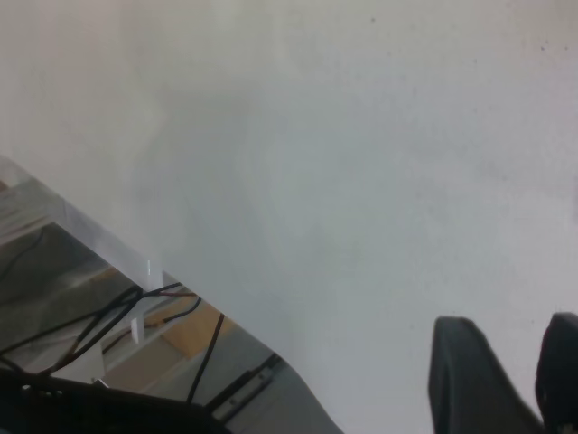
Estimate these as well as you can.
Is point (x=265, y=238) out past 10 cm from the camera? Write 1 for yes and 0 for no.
1
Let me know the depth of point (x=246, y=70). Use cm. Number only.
25.4
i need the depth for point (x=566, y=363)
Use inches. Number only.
4.5
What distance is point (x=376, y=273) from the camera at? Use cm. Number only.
25.1
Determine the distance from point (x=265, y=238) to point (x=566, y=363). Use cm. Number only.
19.2
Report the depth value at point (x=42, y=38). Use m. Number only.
0.361
